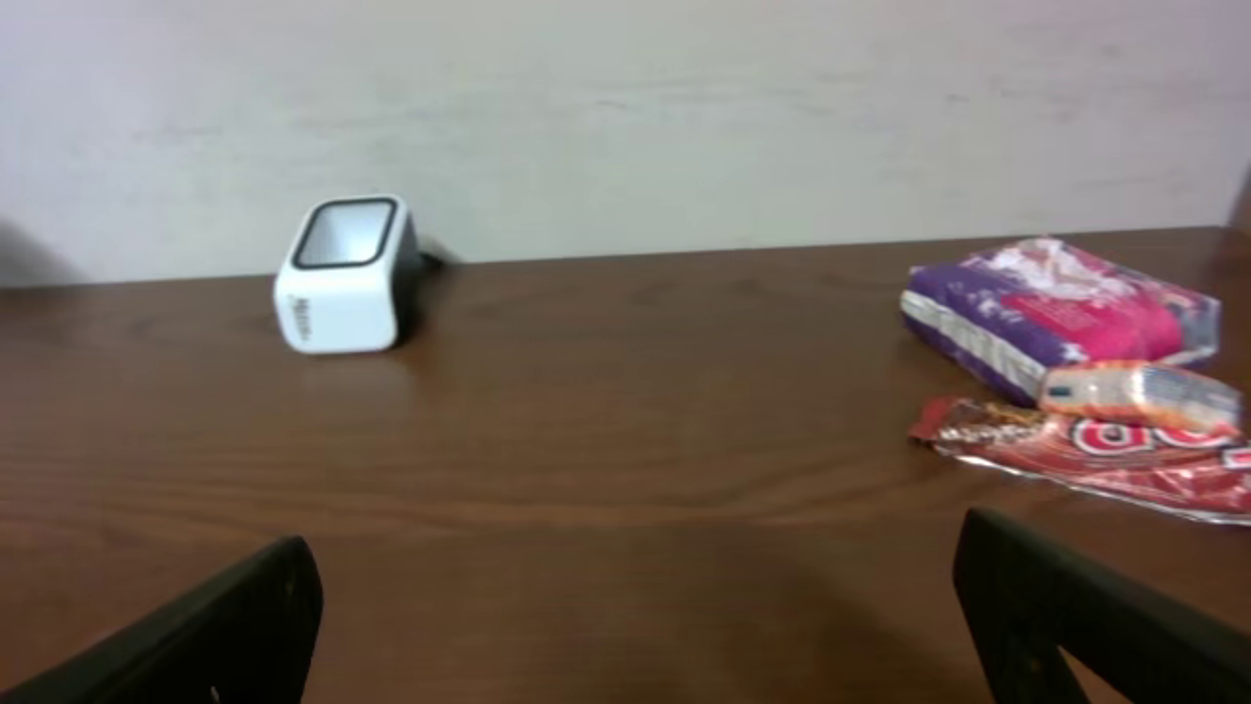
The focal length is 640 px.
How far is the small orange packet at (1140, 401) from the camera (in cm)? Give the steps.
Real size ≈ 3.1 cm
Edge pixels: (1137, 422), (1146, 364)
Size in the image = √((1146 − 1137)² + (422 − 364)²) = 59 px
Depth = focal length × real size / size in the image = 640 × 3.1 / 59 = 33.6 cm
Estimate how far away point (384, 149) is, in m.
0.570
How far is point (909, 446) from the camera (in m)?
0.358
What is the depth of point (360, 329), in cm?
48.1
